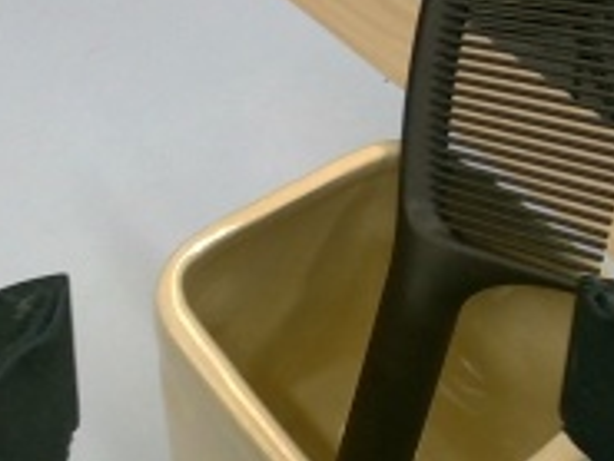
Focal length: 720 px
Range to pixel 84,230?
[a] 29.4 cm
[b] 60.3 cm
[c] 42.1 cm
a
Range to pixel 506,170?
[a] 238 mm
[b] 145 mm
b
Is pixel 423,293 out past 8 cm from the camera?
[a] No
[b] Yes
b
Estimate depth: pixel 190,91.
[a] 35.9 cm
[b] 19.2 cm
a
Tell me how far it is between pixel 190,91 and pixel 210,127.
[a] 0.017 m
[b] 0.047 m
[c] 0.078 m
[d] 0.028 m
d
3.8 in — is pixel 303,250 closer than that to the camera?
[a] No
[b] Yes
a
